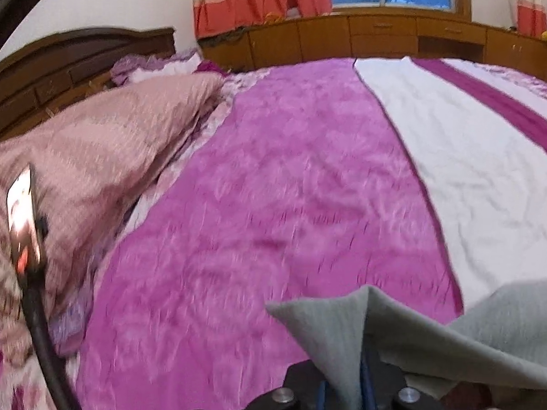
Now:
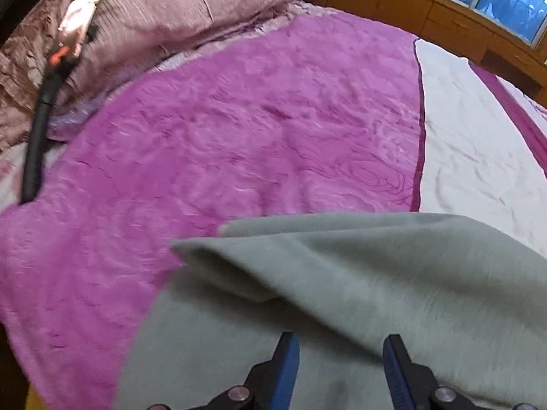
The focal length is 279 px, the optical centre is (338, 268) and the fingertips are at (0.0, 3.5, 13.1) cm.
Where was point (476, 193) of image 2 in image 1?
[502, 231]
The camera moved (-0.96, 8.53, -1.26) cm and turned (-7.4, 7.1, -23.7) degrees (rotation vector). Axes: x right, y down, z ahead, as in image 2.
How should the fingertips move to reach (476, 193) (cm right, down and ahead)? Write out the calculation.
Same point in image 1: (502, 231)
Lens distortion: too large to triangulate
Depth: about 29.6 cm
Right of the camera: about 16.5 cm
Down from the camera: about -9.1 cm
From the fingertips = (right, down, depth) - fingertips = (16.5, -9.1, 29.6) - (0.0, 3.5, 13.1) = (16.5, -12.6, 16.5) cm
Between the fingers? no
